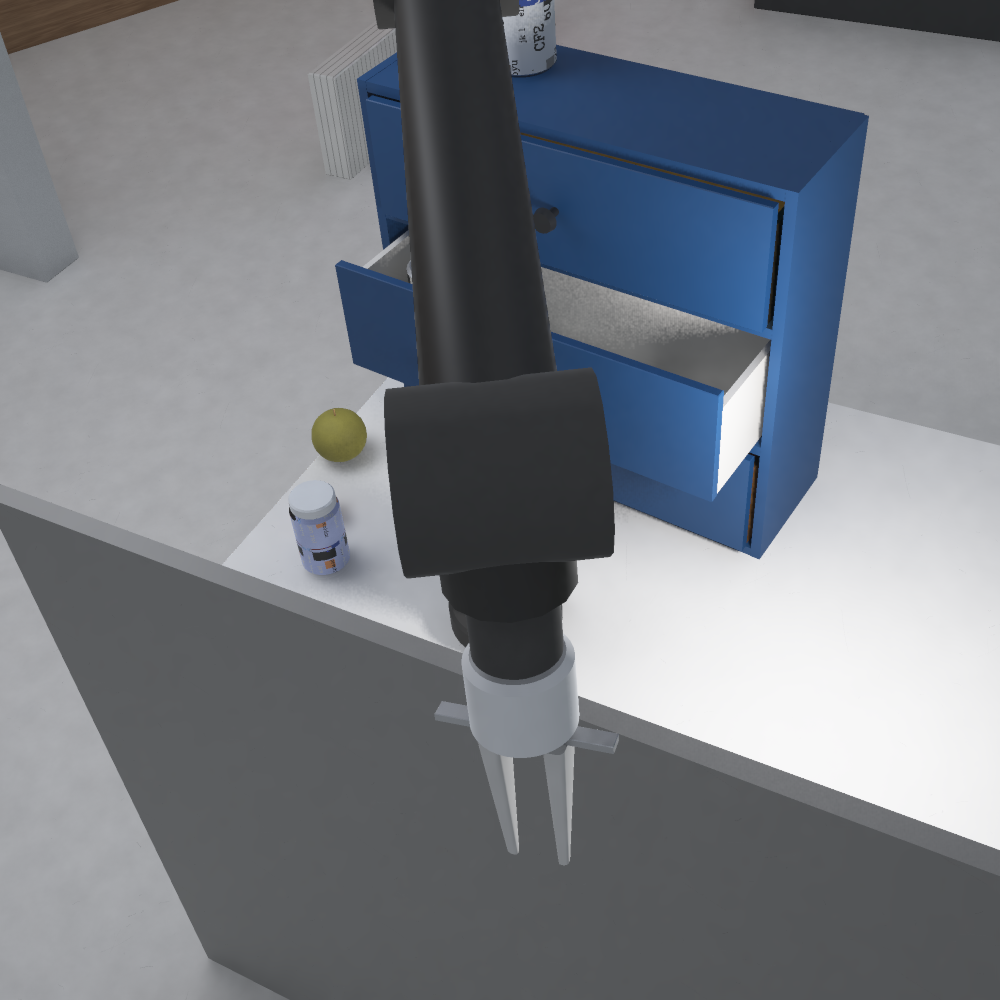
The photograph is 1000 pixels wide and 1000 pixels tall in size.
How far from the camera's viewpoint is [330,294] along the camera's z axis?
3070mm

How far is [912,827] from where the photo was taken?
0.893 m

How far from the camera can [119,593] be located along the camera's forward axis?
1.211 meters

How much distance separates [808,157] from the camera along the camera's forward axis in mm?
1230

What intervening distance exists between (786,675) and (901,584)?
199 millimetres

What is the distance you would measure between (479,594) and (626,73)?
893mm

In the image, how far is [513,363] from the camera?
2.186ft

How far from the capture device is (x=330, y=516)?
4.915 feet

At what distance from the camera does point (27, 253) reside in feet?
10.311

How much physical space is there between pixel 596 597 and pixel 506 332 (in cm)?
85.7

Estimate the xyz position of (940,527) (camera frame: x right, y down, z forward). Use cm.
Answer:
(53.6, 3.3, 154.6)

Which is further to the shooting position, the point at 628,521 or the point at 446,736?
the point at 628,521

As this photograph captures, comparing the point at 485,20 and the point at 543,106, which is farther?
the point at 543,106

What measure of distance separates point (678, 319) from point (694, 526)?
256 millimetres

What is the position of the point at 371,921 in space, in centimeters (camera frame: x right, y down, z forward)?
(-14.8, 48.4, 146.0)

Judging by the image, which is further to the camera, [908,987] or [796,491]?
[796,491]

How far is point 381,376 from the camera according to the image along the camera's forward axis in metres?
2.825
